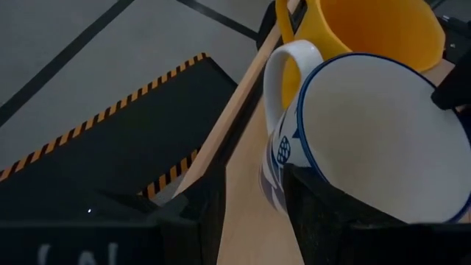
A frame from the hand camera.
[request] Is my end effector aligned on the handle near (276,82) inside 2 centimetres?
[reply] No
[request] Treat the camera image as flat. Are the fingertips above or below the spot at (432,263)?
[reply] In the camera image, the fingertips are above the spot at (432,263).
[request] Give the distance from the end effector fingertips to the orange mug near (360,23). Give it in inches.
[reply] The straight-line distance between the gripper tips and the orange mug near (360,23) is 6 inches.
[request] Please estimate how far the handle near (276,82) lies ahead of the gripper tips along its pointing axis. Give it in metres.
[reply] The handle near (276,82) lies ahead of the gripper tips, along the gripper axis, by 0.06 metres.
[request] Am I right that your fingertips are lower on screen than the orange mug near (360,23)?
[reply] Yes.
